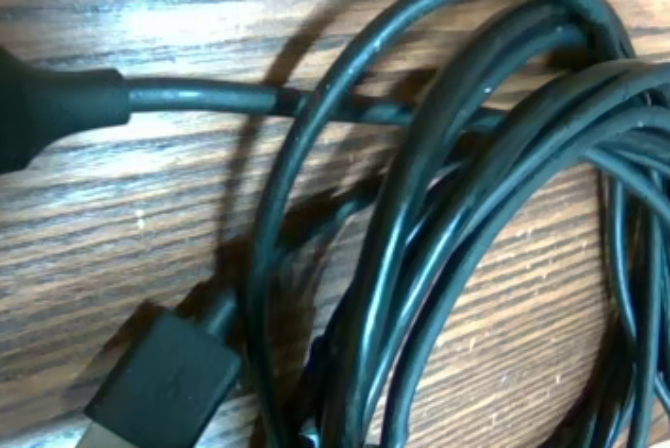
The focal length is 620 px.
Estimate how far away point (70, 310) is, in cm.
8.5
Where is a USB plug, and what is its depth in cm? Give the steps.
Pixel: (150, 411)
Opposite edges: (106, 379), (197, 438)
Apparent size = sqrt((197 - 106)^2 + (438 - 379)^2) = 108 px
Physical size ≈ 1.5 cm
Distance from the camera = focal length * physical size / apparent size = 620 * 1.5 / 108 = 8.6 cm
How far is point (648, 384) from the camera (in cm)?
15.8
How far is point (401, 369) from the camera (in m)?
0.099
